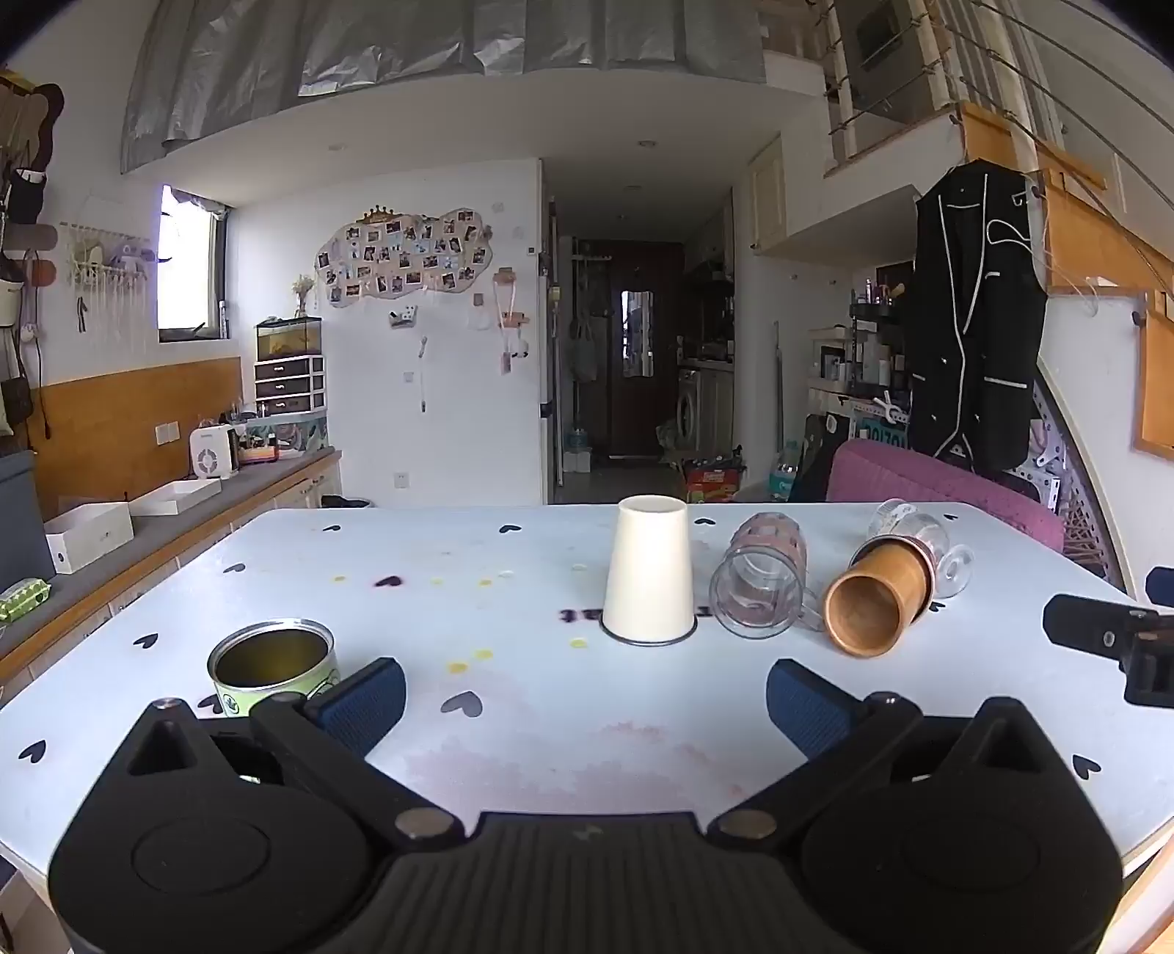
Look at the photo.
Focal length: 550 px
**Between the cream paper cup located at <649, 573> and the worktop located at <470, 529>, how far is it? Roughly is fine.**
34 centimetres.

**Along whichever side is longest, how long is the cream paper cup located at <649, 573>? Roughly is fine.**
12 centimetres.

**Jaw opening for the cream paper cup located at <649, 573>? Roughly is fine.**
7 centimetres.

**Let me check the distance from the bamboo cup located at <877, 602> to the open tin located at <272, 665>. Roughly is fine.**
45 centimetres.

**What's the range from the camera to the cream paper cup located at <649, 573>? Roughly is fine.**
41 centimetres.

